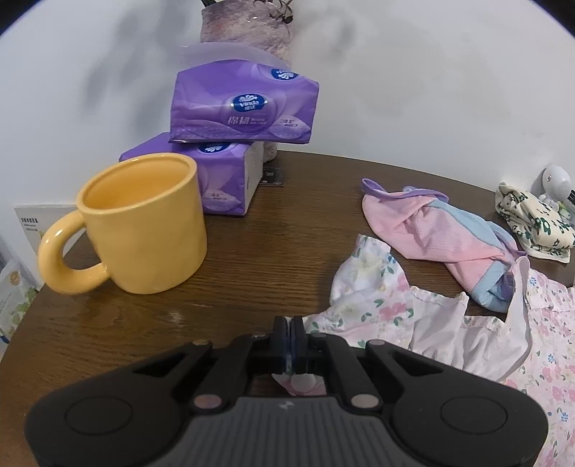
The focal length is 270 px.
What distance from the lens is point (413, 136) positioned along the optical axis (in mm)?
409

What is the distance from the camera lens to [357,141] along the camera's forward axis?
16.97 inches

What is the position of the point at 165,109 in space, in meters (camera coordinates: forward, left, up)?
(0.399, 0.225, 0.276)

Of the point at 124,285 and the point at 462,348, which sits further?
the point at 124,285

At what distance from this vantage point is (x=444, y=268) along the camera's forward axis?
231mm

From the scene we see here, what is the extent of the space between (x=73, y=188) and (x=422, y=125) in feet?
2.682

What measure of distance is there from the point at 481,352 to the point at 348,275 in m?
0.115

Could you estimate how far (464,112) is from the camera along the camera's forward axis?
0.356 metres

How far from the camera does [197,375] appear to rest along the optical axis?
0.251ft

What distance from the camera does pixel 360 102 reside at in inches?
15.11

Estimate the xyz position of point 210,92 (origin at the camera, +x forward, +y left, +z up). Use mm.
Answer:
(189, 66, 142)

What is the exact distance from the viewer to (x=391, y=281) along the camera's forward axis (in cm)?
17.1

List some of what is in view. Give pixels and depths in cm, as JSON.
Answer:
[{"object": "yellow mug", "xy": [144, 230], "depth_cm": 15.1}, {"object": "stacked purple tissue packs", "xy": [244, 104], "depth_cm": 19.7}]

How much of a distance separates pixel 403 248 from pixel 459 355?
0.122m

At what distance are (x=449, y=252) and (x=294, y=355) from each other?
0.662 ft

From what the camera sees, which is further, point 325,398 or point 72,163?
point 72,163

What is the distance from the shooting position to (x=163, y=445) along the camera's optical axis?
40mm

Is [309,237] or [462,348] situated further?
[309,237]
